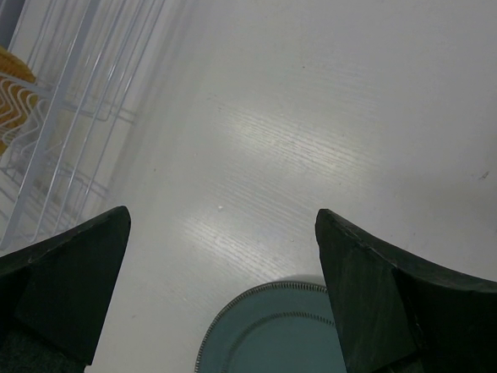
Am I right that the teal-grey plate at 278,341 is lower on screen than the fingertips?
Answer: yes
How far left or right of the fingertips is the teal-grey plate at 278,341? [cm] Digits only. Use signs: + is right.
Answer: 4.7
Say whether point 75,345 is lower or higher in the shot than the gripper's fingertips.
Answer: lower
